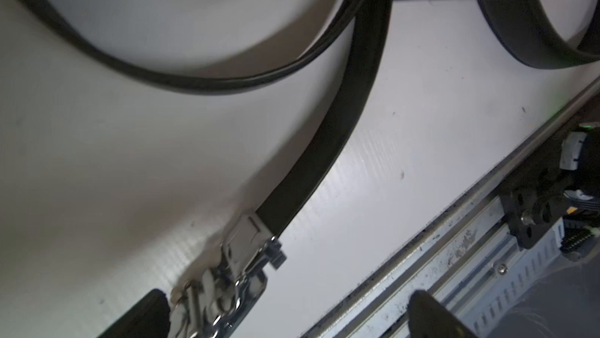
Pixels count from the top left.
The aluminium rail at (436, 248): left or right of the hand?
right
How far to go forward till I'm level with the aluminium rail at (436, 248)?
roughly 0.090 m
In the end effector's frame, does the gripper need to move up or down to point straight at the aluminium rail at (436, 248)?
down
